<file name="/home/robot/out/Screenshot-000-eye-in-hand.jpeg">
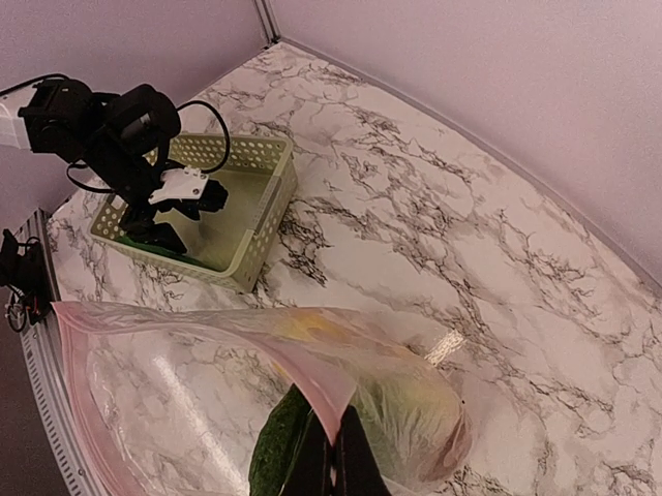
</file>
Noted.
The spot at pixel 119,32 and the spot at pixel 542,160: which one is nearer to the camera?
The spot at pixel 542,160

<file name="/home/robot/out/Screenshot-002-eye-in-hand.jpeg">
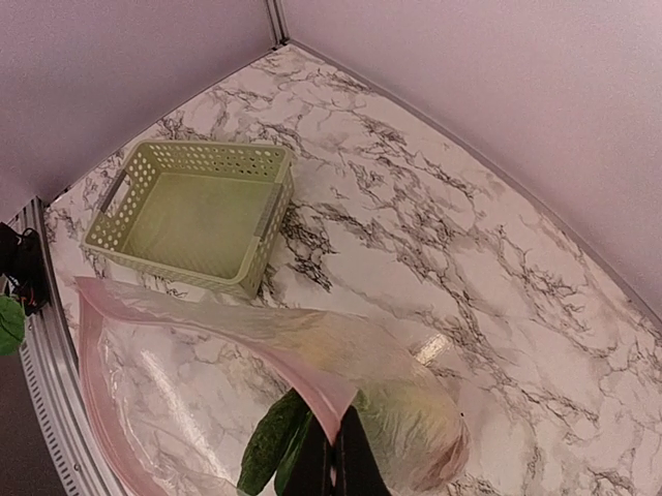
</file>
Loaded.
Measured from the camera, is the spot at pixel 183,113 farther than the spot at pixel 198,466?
Yep

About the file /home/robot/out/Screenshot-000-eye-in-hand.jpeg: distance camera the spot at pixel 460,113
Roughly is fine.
~52 cm

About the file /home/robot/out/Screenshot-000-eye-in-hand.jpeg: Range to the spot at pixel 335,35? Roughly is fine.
~64 cm

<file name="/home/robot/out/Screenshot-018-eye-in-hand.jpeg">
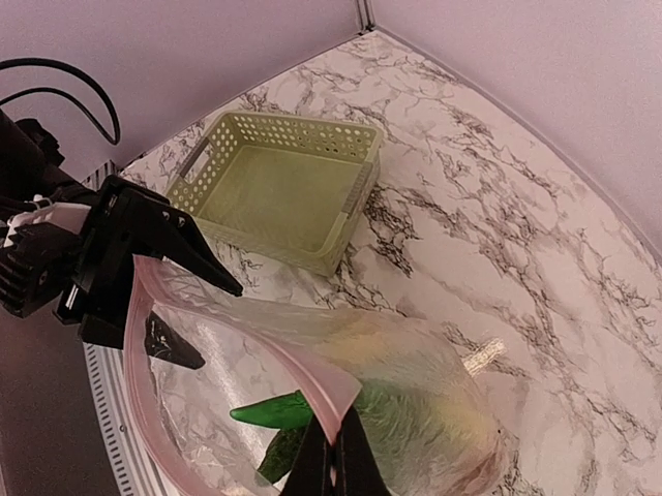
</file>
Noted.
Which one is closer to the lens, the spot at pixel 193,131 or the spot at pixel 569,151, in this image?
The spot at pixel 569,151

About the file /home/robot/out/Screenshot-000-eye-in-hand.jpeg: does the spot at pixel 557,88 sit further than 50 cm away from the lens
Nope

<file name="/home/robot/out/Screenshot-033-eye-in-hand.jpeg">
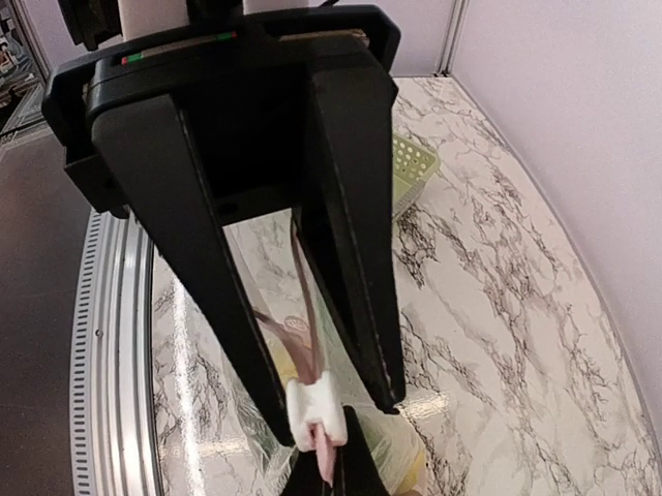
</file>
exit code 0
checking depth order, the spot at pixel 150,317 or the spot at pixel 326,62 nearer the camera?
The spot at pixel 326,62

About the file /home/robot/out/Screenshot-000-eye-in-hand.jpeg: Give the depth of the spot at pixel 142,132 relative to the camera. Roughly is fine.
~34 cm

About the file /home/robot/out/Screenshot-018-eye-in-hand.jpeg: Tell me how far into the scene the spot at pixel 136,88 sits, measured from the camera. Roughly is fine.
~66 cm

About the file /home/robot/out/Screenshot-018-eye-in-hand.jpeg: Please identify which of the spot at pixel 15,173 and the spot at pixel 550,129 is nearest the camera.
The spot at pixel 15,173

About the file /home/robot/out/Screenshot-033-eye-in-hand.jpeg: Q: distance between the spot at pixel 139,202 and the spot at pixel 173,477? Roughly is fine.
~43 cm

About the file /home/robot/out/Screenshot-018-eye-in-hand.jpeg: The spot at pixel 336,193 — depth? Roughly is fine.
~53 cm

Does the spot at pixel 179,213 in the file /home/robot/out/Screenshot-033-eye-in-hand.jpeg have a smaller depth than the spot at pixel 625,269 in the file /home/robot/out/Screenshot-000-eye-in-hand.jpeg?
Yep

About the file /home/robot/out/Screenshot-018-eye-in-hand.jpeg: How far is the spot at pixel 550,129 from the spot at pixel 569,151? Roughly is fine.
~5 cm

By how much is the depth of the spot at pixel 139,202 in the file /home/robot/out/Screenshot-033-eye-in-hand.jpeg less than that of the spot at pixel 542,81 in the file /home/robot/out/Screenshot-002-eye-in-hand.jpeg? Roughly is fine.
31 cm

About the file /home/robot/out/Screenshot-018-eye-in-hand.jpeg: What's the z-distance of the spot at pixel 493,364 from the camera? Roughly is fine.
~37 cm

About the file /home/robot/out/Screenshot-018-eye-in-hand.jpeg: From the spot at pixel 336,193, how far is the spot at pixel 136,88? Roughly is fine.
~53 cm

